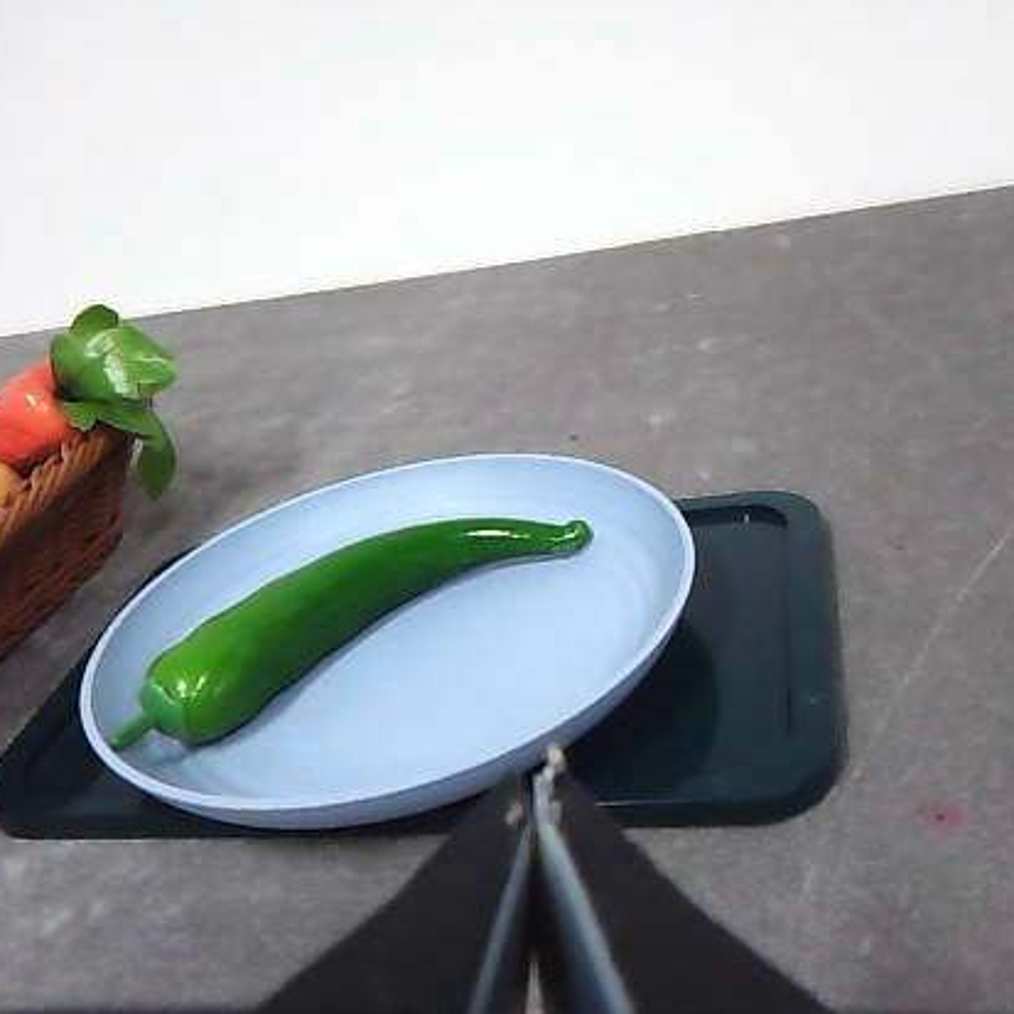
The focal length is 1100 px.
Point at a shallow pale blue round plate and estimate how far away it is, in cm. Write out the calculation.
Pixel: (507, 661)
Endpoints: (91, 743), (690, 544)
Span in the image = sqrt((690 - 91)^2 + (743 - 544)^2) = 631 px
Real span: about 19.2 cm
Depth = focal length * real span / span in the image = 1100 * 19.2 / 631 = 33.5 cm
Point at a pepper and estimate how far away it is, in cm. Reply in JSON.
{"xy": [207, 686], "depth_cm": 33.8}
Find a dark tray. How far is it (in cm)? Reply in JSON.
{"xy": [725, 735], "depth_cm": 31.5}
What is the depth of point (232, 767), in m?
0.341
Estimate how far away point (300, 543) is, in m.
0.426
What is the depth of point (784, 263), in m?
0.640
